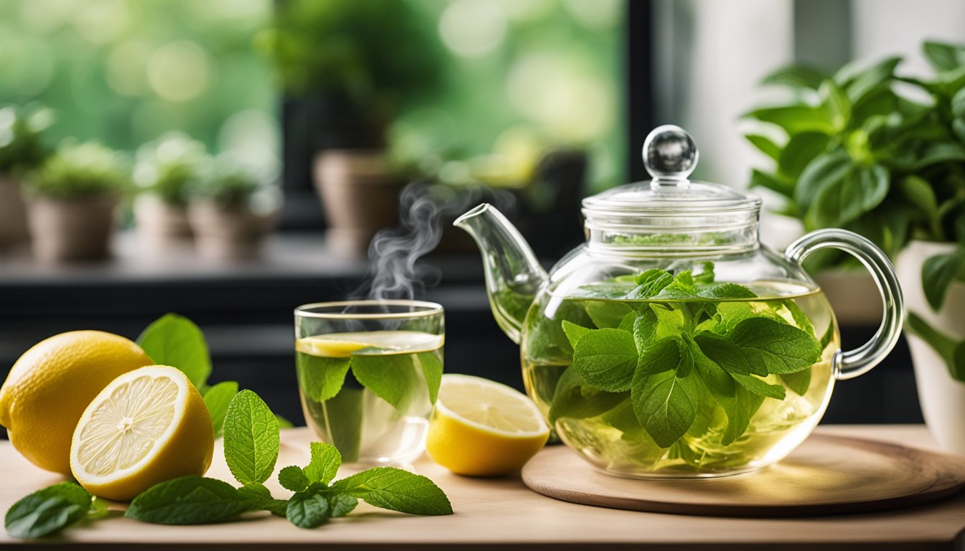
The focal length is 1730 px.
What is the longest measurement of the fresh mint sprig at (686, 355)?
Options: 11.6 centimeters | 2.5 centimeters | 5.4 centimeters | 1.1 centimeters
11.6 centimeters
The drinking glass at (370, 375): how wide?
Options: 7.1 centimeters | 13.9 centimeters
7.1 centimeters
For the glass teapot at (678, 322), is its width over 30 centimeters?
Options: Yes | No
No
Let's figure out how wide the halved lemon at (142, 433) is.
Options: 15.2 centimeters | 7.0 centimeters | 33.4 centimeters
7.0 centimeters
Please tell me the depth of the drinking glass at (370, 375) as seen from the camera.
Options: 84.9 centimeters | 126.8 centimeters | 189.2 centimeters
84.9 centimeters
